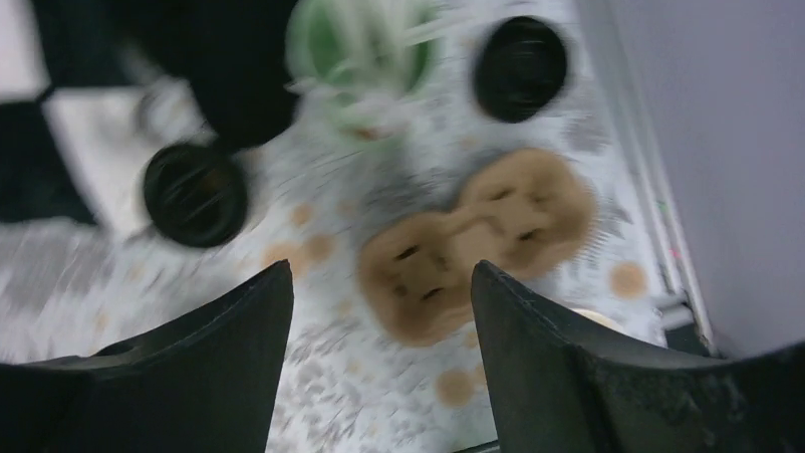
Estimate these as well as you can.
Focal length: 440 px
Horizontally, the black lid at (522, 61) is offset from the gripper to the right.
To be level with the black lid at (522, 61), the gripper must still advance 297 millimeters.
